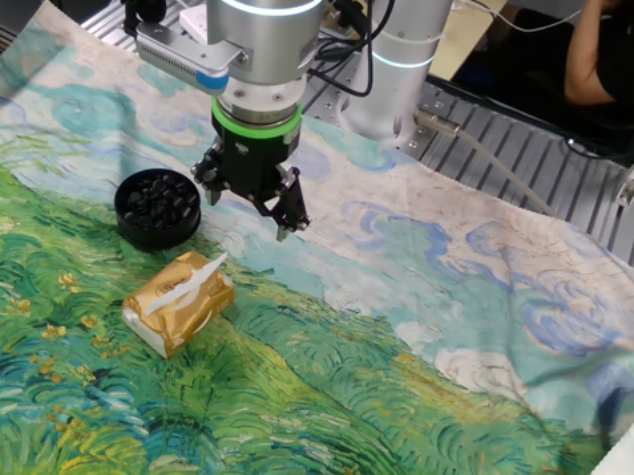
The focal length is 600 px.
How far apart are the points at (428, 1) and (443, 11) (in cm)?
3.7
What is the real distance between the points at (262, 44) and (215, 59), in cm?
5.5
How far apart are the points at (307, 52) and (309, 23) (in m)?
0.03
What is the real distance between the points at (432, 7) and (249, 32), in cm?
55.2
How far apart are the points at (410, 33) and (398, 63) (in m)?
0.06
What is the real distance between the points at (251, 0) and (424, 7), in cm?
56.0
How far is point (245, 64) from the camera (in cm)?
50.3
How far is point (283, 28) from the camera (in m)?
0.48
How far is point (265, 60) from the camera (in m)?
0.50
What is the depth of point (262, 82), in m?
0.52
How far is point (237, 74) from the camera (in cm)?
51.5
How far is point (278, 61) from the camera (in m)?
0.50
